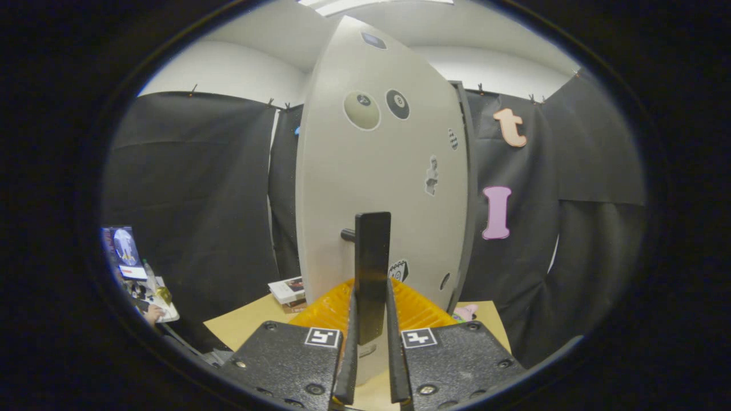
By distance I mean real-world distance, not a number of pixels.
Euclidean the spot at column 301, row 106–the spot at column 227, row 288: 60.2 inches
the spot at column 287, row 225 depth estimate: 42.9 inches
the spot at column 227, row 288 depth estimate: 30.1 inches
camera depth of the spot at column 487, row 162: 31.3 inches
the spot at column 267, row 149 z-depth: 42.4 inches
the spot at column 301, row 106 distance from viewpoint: 42.9 inches
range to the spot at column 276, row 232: 43.7 inches
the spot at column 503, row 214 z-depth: 30.8 inches
